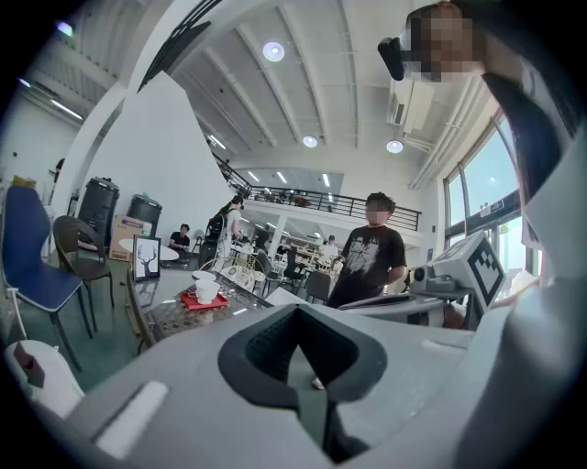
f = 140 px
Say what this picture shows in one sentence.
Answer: A wide-angle view from a gripper shows a bright, high-ceilinged indoor space with tables, chairs and several people.
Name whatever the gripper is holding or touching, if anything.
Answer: Nothing that can be seen.
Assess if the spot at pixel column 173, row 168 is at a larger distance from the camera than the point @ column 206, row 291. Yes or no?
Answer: yes
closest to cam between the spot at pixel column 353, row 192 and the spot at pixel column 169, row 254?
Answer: the spot at pixel column 169, row 254
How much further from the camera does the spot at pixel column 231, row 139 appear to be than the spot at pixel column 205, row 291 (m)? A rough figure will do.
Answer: 5.3 meters
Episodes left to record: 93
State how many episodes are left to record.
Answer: There are 93 episodes left to record.
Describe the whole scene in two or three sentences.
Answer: Dark gripper fingers are in the foreground of a large white room with a railed upper level and tall windows on the right. On the left are a blue chair, a brown chair, dark bins and a table with white cups on a red item beside a framed deer picture. A person in a black T-shirt stands near the middle, another leans in at the upper right, and more people are in the background.
